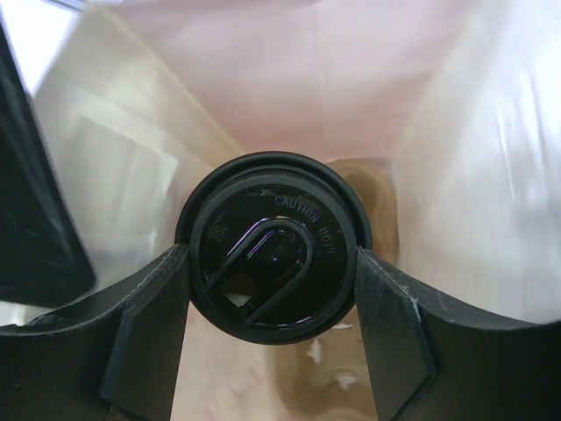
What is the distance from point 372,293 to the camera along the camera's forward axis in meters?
0.12

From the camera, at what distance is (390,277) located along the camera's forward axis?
105mm

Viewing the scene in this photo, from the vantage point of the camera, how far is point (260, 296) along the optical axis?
0.14 meters

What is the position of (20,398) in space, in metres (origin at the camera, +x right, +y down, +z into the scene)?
(-0.041, 0.029, 0.053)

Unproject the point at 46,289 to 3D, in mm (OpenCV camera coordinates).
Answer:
(-61, 20, 88)

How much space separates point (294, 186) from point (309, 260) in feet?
0.10

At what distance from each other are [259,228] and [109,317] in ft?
0.24

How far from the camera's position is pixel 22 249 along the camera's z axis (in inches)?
3.22

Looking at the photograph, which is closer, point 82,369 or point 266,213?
point 82,369

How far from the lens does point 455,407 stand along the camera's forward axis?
2.74 inches

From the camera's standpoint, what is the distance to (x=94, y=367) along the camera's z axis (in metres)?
0.07

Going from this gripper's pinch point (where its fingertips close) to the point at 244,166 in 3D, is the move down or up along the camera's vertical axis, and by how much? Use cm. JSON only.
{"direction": "up", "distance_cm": 3.7}

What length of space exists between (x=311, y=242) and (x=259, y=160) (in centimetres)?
4.0

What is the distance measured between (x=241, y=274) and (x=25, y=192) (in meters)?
0.08

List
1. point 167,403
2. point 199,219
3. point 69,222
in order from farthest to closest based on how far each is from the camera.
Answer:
point 199,219 → point 167,403 → point 69,222

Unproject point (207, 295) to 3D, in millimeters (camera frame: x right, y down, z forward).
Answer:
(-30, 34, 140)

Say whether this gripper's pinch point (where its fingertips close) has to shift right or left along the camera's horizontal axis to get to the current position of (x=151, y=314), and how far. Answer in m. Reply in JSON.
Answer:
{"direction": "left", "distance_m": 0.034}

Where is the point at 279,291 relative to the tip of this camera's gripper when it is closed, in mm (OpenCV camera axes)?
(2, 15, -7)

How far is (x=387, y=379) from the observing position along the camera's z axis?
0.341 feet

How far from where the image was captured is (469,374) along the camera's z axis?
61 millimetres

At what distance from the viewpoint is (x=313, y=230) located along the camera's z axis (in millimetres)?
141

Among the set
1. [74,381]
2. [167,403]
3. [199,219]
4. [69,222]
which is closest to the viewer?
[74,381]

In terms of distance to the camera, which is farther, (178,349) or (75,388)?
(178,349)

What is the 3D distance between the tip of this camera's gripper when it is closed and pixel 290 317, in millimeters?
28

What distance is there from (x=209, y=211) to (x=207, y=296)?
35mm

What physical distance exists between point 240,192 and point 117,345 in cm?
7.5

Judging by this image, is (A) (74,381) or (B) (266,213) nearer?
(A) (74,381)
